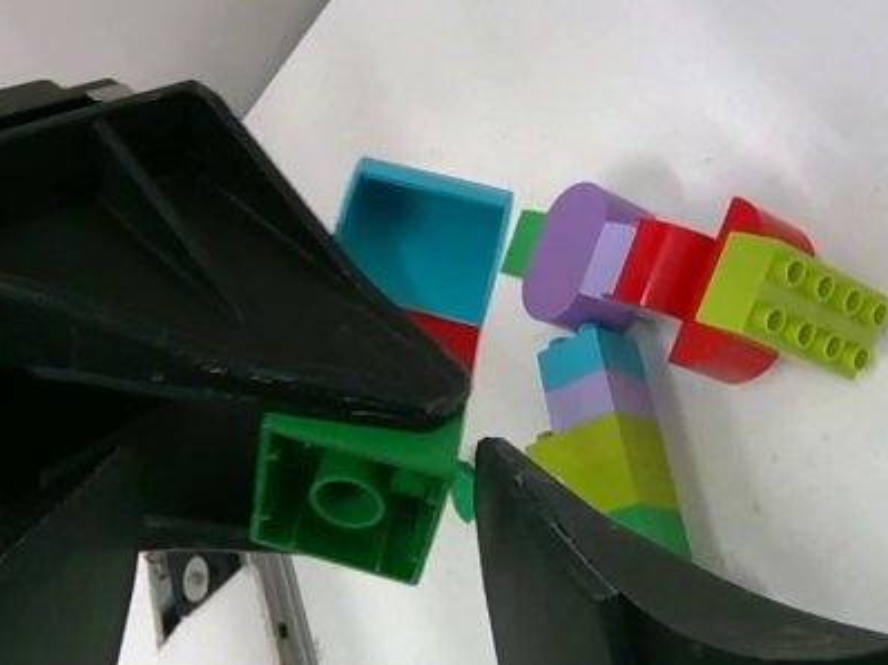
In standard image coordinates, where y grows downward, which of the yellow-green lego @ column 773, row 295 or the green brick @ column 351, row 496 has the smaller y value? The yellow-green lego.
Which sits closer to the frame's right border: the yellow-green lego @ column 773, row 295 or the green brick @ column 351, row 496? The yellow-green lego.
Scanning the image like a line of English text, which would you come to first, the green brick @ column 351, row 496 or the yellow-green lego @ column 773, row 295? The green brick.
